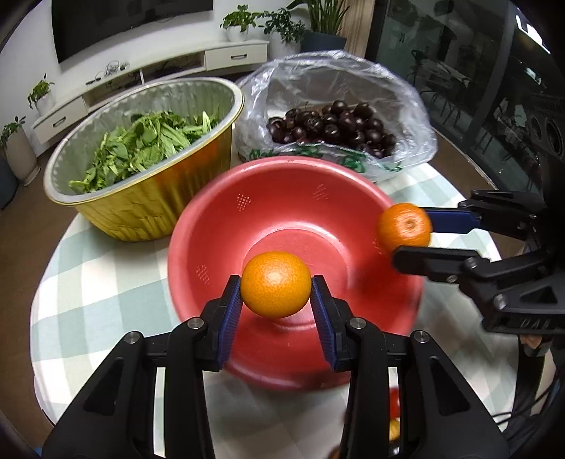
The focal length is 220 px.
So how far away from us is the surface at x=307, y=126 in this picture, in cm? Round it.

Roughly 29 cm

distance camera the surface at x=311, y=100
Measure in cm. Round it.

Roughly 29 cm

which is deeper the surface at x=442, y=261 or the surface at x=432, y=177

The surface at x=432, y=177

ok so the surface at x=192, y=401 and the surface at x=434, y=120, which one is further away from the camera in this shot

The surface at x=434, y=120

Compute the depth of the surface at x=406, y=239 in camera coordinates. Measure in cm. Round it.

Roughly 11 cm

